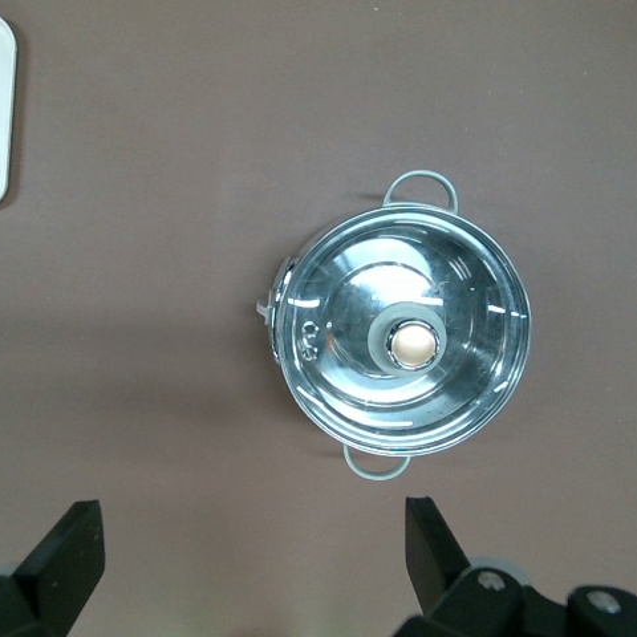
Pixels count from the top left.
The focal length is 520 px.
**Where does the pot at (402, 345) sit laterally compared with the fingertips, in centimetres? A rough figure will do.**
11 cm right.

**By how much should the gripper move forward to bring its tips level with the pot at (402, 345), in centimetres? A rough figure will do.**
That'd be 28 cm.

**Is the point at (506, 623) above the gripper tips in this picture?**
No.

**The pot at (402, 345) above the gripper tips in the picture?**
Yes.

